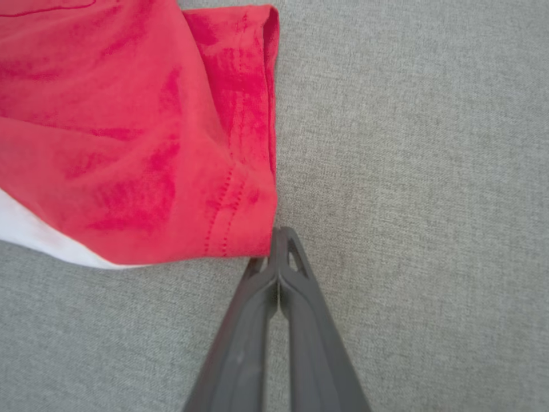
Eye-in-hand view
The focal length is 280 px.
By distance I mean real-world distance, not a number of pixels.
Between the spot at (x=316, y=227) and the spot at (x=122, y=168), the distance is 9 centimeters.
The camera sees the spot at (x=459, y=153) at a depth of 13 centimeters.
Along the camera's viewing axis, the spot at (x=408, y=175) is 12 centimeters out.
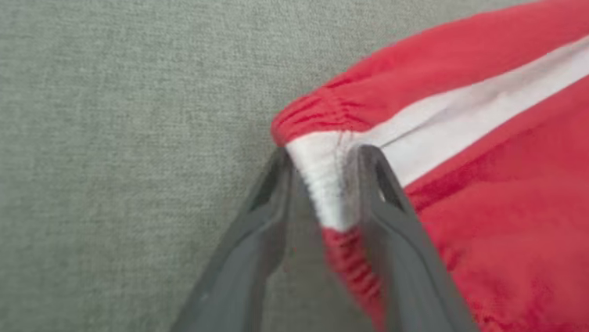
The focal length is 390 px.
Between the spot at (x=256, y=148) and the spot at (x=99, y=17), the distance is 7 centimeters.
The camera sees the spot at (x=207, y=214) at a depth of 11 centimeters.
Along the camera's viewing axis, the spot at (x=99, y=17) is 12 centimeters out.
